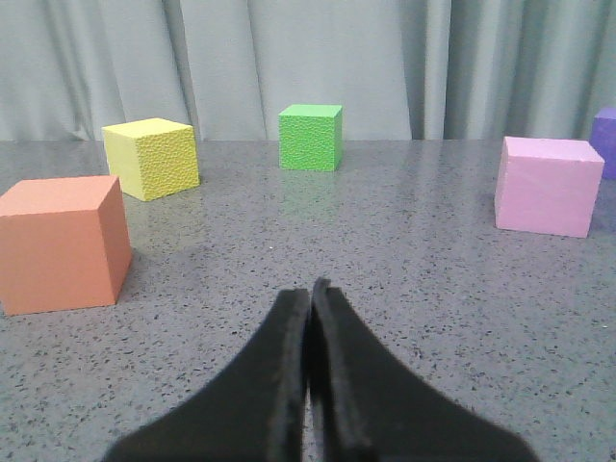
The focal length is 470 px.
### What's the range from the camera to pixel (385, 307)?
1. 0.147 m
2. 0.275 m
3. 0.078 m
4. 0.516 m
2

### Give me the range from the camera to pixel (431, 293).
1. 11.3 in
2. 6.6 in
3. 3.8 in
1

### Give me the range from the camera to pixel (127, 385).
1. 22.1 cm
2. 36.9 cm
1

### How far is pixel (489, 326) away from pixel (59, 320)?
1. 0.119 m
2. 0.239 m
2

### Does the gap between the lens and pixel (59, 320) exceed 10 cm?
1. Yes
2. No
1

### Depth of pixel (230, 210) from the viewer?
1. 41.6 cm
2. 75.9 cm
1

